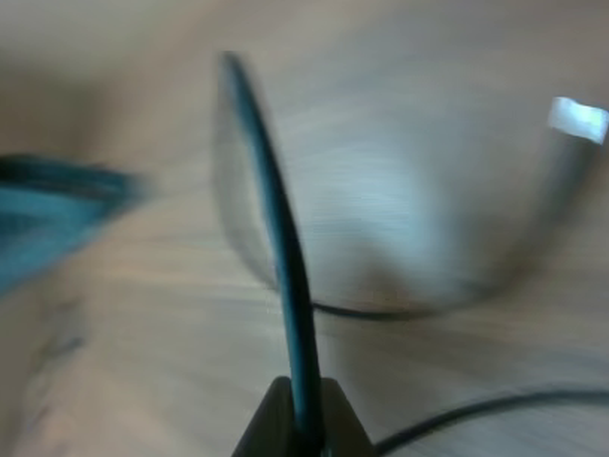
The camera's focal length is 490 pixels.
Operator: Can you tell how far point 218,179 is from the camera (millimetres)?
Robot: Somewhere near 476 mm.
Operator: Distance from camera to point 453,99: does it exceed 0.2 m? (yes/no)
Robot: yes
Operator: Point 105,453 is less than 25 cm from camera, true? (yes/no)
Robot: no
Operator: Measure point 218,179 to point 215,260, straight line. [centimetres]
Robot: Just about 8.2 cm.
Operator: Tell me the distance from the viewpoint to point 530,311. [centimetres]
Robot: About 21.2 cm from the camera.
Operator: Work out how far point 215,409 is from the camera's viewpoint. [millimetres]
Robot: 397 mm from the camera.
